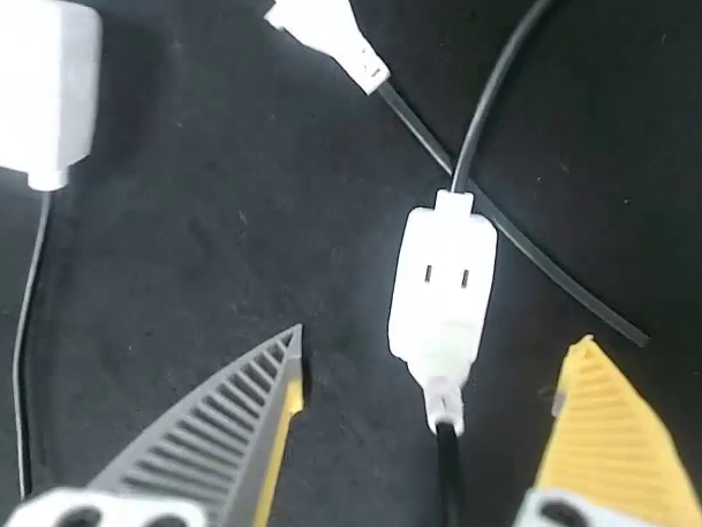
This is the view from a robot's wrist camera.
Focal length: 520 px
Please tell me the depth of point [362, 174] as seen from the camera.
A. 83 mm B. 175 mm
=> B. 175 mm
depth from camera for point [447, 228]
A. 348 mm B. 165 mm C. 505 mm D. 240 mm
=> B. 165 mm
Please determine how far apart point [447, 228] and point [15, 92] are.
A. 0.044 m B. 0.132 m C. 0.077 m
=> B. 0.132 m
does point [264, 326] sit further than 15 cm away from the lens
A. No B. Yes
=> B. Yes
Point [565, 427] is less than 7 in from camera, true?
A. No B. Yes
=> B. Yes
